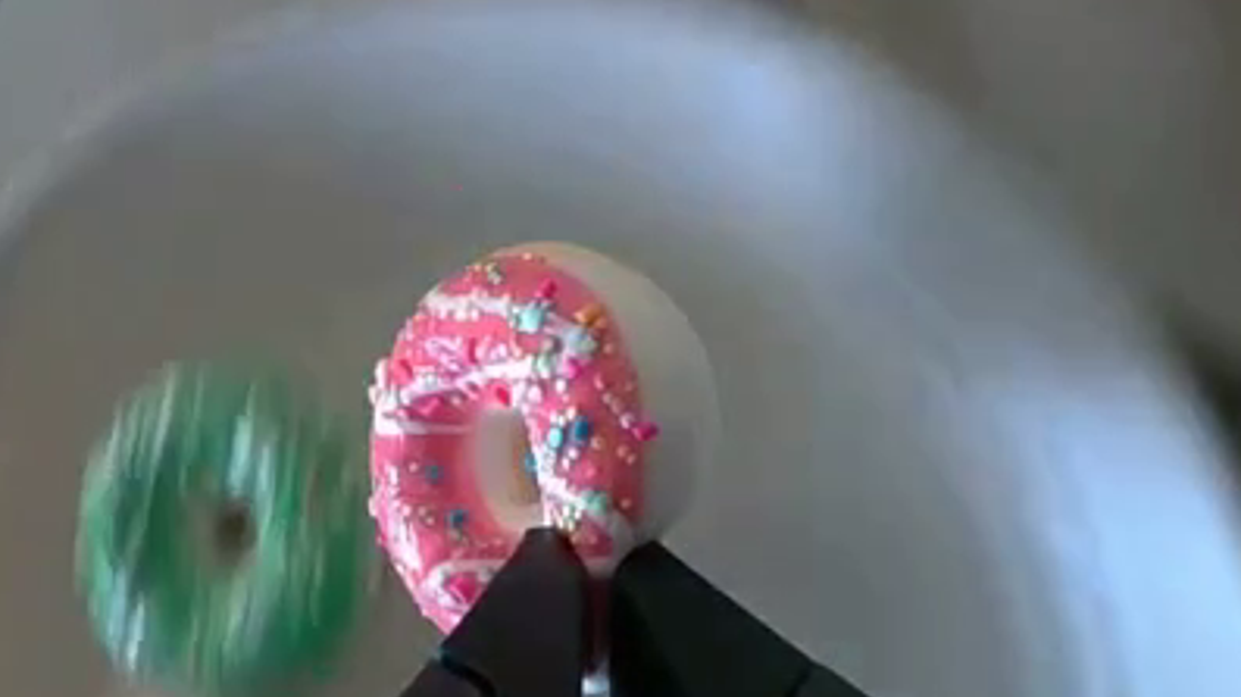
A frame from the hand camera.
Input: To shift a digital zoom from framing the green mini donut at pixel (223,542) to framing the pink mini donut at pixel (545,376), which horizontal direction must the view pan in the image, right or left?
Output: right
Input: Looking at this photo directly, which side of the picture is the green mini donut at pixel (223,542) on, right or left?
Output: left
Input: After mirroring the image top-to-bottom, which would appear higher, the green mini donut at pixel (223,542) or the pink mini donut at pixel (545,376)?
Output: the green mini donut
